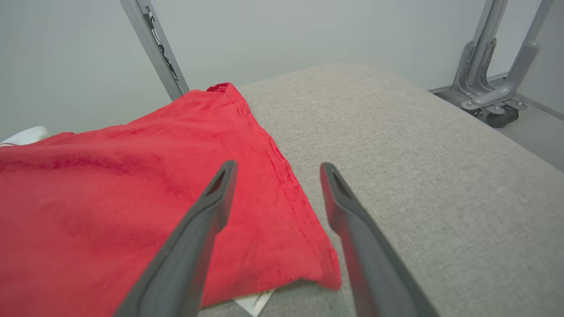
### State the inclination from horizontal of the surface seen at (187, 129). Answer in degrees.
3

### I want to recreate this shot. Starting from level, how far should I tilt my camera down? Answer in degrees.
43

